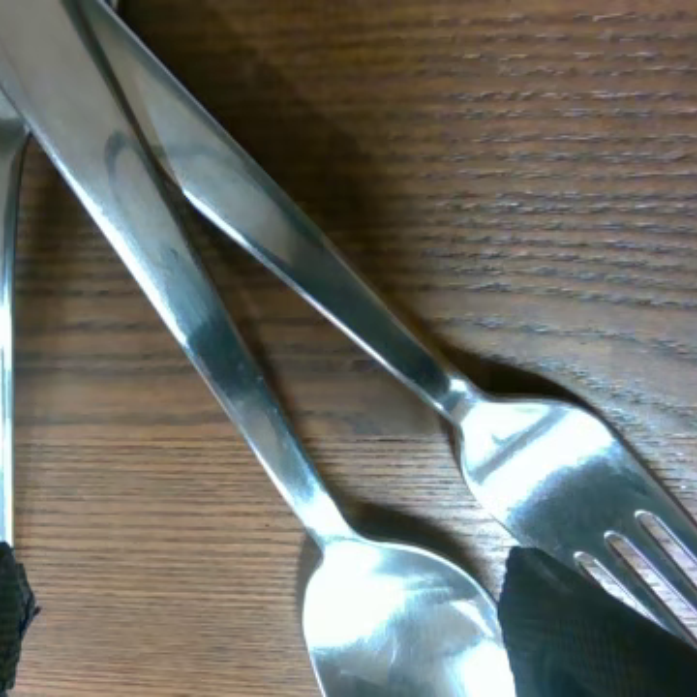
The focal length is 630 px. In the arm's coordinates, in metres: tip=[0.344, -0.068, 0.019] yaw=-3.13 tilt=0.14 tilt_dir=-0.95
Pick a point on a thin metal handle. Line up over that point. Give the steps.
Thin metal handle: at (231, 190)
Where the gripper would land: (268, 482)
Error right in the image ≈ -0.006 m
Error up in the image ≈ 0.055 m
Image right, in the arm's axes = (cos(yaw), sin(yaw)) = (cos(-3.13), sin(-3.13)) = (-1.000, -0.012)
Image up, in the arm's axes = (-sin(yaw), cos(yaw)) = (0.012, -1.000)
Move = error right × image right + error up × image up = -0.006 × (-1.000, -0.012) + 0.055 × (0.012, -1.000) = (0.007, -0.055) m
New position = tip + move = (0.344, -0.068) + (0.007, -0.055) = (0.351, -0.123) m
Distance to move = √(0.007² + (-0.055)²) = 0.055 m
Already lined up (within 0.02 m)? 0.055 ≥ 0.02, so no
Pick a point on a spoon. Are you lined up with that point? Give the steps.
Spoon: at (399, 612)
Where the gripper would land: (268, 482)
Error right in the image ≈ 0.027 m
Error up in the image ≈ -0.027 m
Image right, in the arm's axes = (cos(yaw), sin(yaw)) = (cos(-3.13), sin(-3.13)) = (-1.000, -0.012)
Image up, in the arm's axes = (-sin(yaw), cos(yaw)) = (0.012, -1.000)
Move = error right × image right + error up × image up = 0.027 × (-1.000, -0.012) + (-0.027) × (0.012, -1.000) = (-0.027, 0.027) m
New position = tip + move = (0.344, -0.068) + (-0.027, 0.027) = (0.317, -0.041) m
Distance to move = √((-0.027)² + 0.027²) = 0.038 m
Lined up (within 0.02 m)? 0.038 ≥ 0.02, so no
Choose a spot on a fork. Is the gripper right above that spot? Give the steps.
Fork: at (558, 477)
Where the gripper would land: (268, 482)
Error right in the image ≈ 0.053 m
Error up in the image ≈ 0.004 m
Image right, in the arm's axes = (cos(yaw), sin(yaw)) = (cos(-3.13), sin(-3.13)) = (-1.000, -0.012)
Image up, in the arm's axes = (-sin(yaw), cos(yaw)) = (0.012, -1.000)
Move = error right × image right + error up × image up = 0.053 × (-1.000, -0.012) + 0.004 × (0.012, -1.000) = (-0.053, -0.005) m
New position = tip + move = (0.344, -0.068) + (-0.053, -0.005) = (0.291, -0.073) m
Distance to move = √((-0.053)² + (-0.005)²) = 0.053 m
Lined up (within 0.02 m)? 0.053 ≥ 0.02, so no
